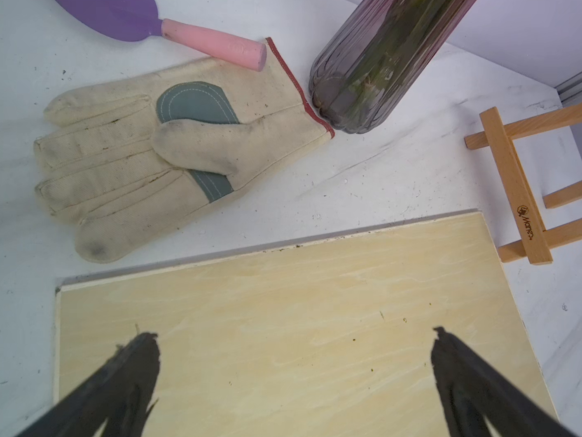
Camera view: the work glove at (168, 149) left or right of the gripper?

left

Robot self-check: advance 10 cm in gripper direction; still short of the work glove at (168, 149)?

yep

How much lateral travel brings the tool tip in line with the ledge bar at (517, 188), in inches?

right by 10.6 in

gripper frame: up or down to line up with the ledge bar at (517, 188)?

down

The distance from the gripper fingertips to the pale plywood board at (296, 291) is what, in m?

about 0.160 m

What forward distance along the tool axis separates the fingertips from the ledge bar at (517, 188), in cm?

about 24.5 cm

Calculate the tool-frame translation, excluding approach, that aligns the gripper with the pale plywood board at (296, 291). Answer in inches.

left by 0.2 in, then down by 3.9 in

